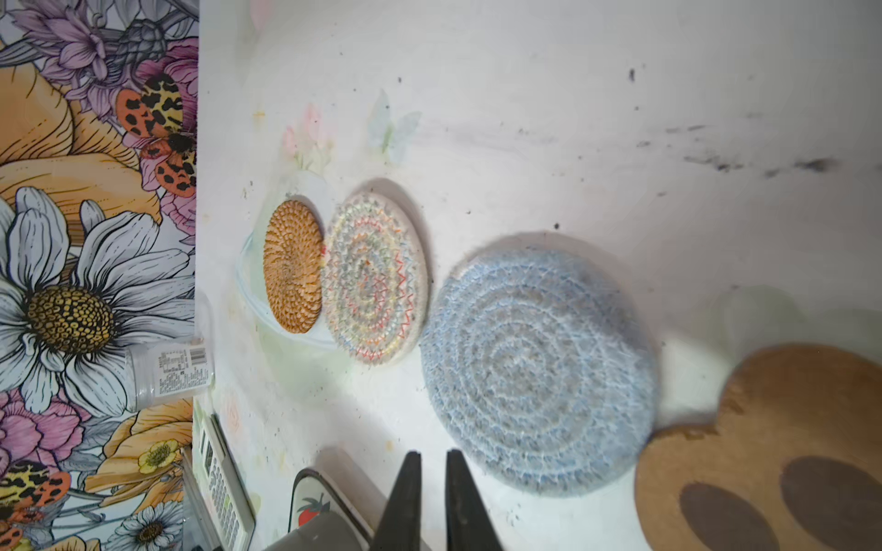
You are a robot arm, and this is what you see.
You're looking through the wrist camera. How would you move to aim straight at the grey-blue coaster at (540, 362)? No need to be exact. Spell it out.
Right by forty-eight millimetres, up by two millimetres

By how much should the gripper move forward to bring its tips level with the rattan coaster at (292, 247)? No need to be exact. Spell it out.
One hundred ninety millimetres

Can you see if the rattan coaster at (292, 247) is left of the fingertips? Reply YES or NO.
YES

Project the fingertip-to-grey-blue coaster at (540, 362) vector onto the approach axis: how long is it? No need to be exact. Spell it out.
Forty-three millimetres

